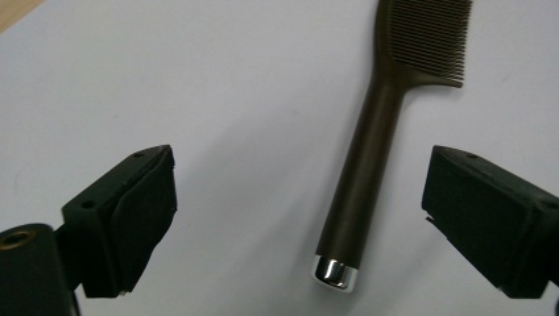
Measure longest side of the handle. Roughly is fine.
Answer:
10 centimeters
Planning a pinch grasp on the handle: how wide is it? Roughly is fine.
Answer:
2 centimeters
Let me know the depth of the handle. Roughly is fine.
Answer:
12 centimeters
